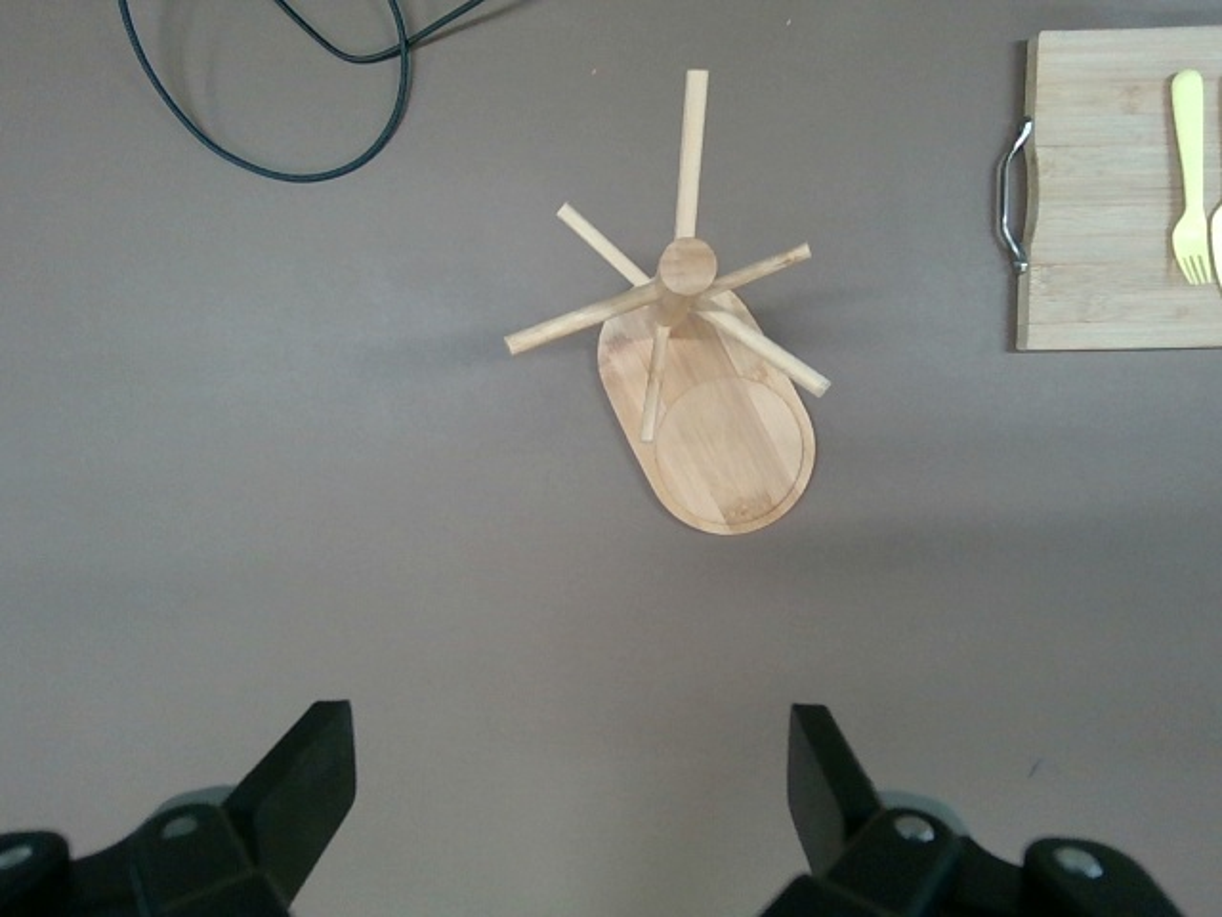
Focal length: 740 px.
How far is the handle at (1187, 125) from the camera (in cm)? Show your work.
Actual span ≈ 9.9 cm
Edge pixels: (1185, 71), (1192, 207)
Span in pixels = √((1192 - 1185)² + (207 - 71)²) = 136 px
Distance from the camera = focal length · actual span / span in pixels = 740 · 9.9 / 136 = 53.9 cm
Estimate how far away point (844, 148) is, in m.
0.580
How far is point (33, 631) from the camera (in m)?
0.623
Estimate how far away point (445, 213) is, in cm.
58.6
